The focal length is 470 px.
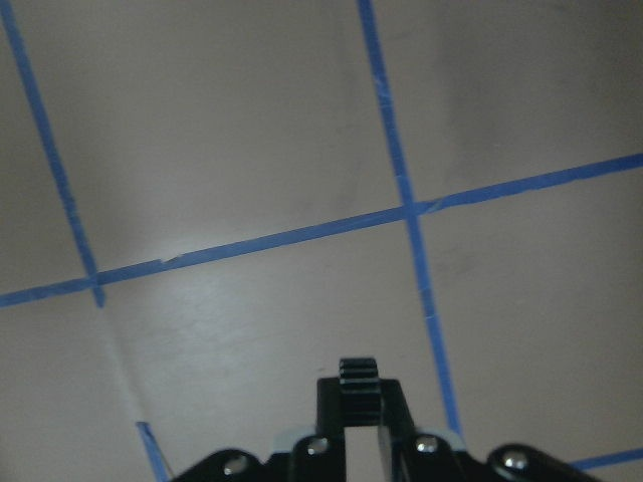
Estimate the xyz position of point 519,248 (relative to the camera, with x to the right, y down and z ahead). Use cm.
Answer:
(14.8, 0.6, 35.3)

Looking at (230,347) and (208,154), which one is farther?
(230,347)

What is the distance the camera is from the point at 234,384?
1.238 feet

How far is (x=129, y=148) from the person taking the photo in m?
0.340

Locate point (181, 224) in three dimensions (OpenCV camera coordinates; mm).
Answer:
(-107, -12, 351)

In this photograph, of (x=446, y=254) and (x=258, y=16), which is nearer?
(x=258, y=16)

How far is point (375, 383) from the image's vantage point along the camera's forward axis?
14.6 centimetres

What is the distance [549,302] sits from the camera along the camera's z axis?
36.1cm

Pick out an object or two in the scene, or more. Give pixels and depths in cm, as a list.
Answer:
- small black bearing gear (356,371): 14.9 cm

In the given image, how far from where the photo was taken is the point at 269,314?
365 mm

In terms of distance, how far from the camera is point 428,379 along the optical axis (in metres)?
0.375

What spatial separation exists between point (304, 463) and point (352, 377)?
1.69 inches

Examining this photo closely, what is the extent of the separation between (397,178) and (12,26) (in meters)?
0.291

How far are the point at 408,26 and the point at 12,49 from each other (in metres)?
0.278

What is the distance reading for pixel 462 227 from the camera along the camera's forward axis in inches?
13.77

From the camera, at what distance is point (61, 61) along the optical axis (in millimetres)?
328

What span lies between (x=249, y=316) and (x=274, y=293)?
28mm

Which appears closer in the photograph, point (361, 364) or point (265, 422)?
point (361, 364)
